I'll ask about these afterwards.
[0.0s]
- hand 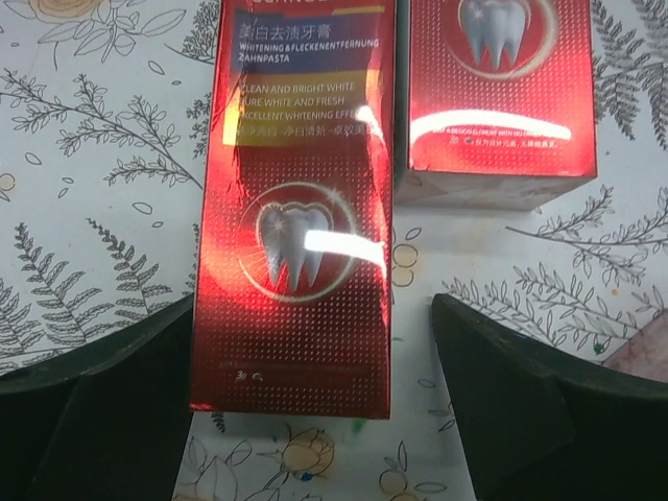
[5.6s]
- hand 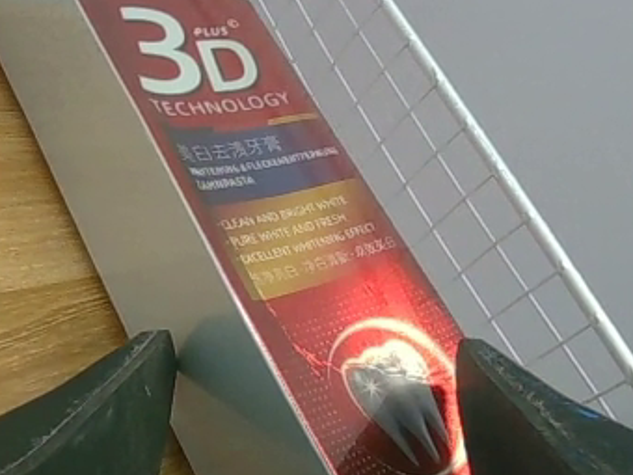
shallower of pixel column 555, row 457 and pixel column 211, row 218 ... pixel column 555, row 457
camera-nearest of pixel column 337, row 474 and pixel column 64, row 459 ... pixel column 64, row 459
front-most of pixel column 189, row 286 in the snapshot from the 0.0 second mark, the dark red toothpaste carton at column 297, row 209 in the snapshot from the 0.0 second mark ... the dark red toothpaste carton at column 297, row 209 in the snapshot from the 0.0 second mark
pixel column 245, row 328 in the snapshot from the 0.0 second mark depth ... 4.5 inches
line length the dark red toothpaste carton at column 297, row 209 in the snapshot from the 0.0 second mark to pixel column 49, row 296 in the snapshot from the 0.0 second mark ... 4.4 inches
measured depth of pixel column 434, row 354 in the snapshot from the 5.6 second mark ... 6.0 inches
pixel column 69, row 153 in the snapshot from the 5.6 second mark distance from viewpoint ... 6.8 inches
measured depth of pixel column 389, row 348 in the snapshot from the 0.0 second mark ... 4.4 inches
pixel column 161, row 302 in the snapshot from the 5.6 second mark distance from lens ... 6.0 inches
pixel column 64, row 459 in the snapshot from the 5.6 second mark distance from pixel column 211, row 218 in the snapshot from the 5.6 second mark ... 2.5 inches
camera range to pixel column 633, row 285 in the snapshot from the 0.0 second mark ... 6.0 inches
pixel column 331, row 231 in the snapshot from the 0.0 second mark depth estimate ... 4.6 inches
